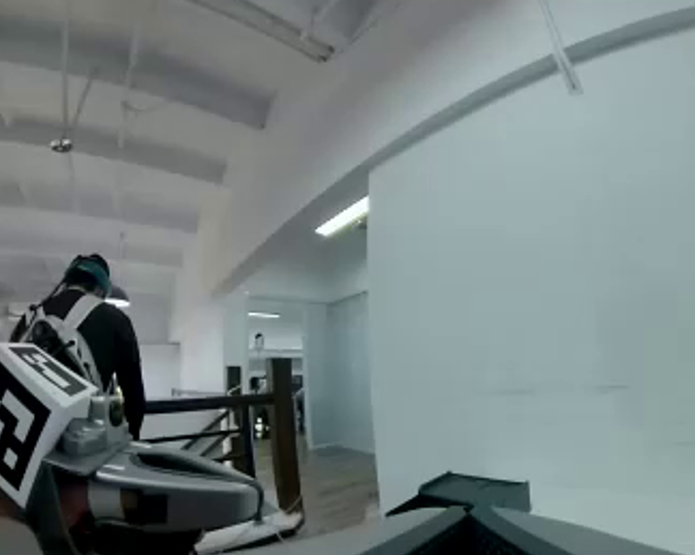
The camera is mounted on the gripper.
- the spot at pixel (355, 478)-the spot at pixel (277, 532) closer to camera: spot at pixel (277, 532)
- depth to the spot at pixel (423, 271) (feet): 3.9
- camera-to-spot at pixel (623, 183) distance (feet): 2.2
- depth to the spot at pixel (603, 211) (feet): 2.3
